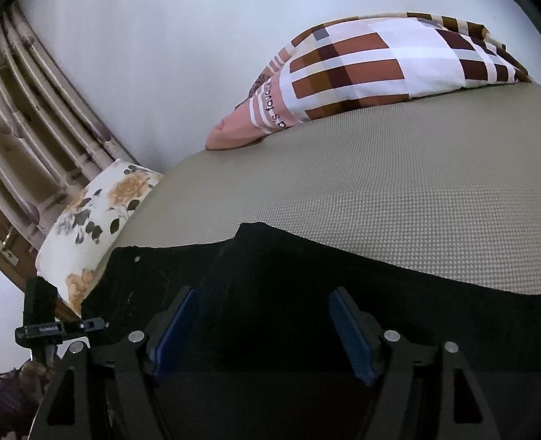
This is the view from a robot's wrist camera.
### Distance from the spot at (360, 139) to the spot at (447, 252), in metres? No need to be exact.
0.18 m

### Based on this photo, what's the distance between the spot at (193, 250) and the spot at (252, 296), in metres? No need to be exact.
0.12 m

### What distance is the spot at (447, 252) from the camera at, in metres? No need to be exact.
0.11 m

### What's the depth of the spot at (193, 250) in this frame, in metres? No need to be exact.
0.25 m

